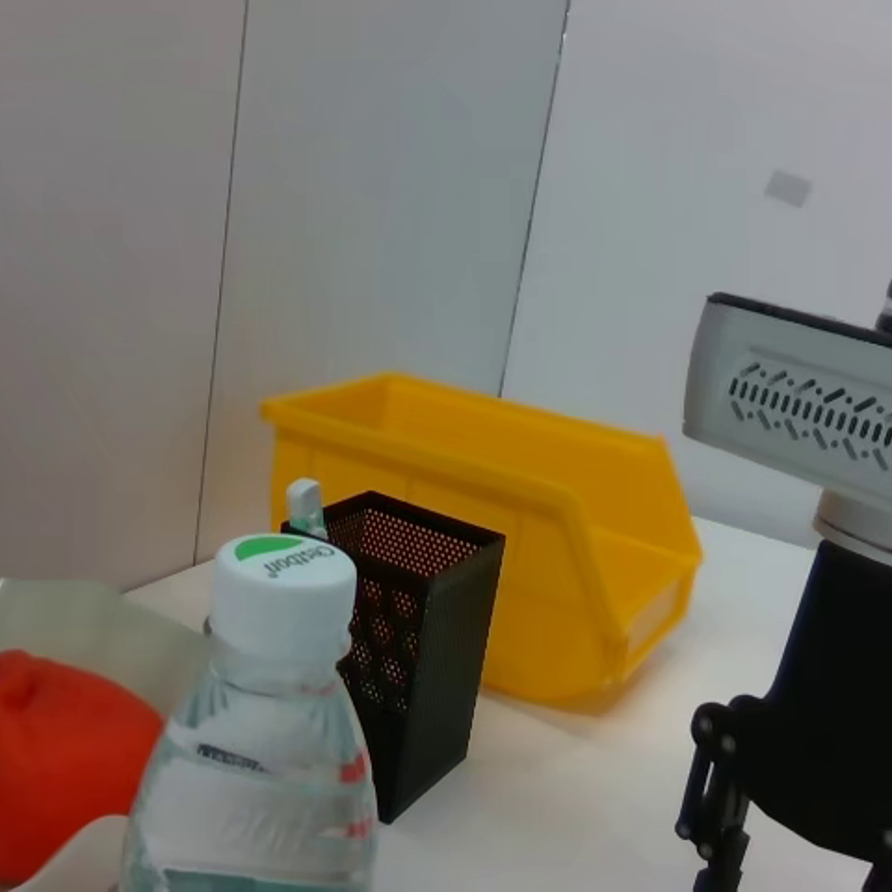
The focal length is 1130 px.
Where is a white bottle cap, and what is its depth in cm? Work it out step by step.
Location: (283, 590)
Endpoints: (214, 591), (353, 603)
Size in the image = √((353 − 214)² + (603 − 591)²) = 140 px
Physical size ≈ 3.0 cm
Depth = focal length × physical size ÷ size in the image = 1130 × 3.0 ÷ 140 = 24.2 cm
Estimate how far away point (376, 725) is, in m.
0.459
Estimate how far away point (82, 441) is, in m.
0.586
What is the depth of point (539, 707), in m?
0.578
